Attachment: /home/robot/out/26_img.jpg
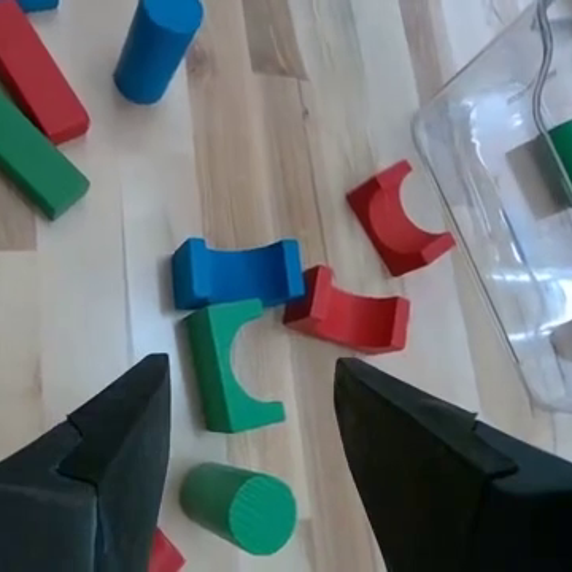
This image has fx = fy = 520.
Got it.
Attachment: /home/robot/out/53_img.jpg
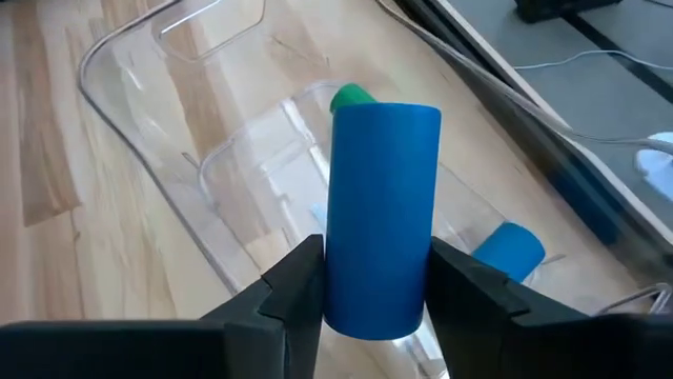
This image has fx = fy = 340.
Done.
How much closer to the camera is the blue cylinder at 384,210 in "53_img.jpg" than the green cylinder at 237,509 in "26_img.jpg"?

4.2 inches

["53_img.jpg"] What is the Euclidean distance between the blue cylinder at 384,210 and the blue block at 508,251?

about 5.5 inches

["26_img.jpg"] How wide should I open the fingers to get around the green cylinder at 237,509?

about 1.1 inches

